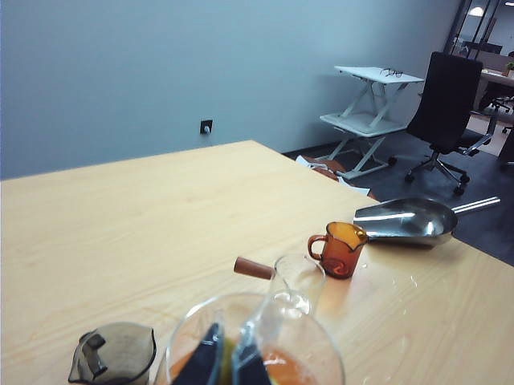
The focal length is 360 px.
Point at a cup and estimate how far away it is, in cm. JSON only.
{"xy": [345, 240], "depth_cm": 49.3}
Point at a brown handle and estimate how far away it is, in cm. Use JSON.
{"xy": [245, 266], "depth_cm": 42.6}
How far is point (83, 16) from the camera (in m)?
1.52
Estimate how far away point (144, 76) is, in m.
1.82
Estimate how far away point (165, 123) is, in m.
2.03
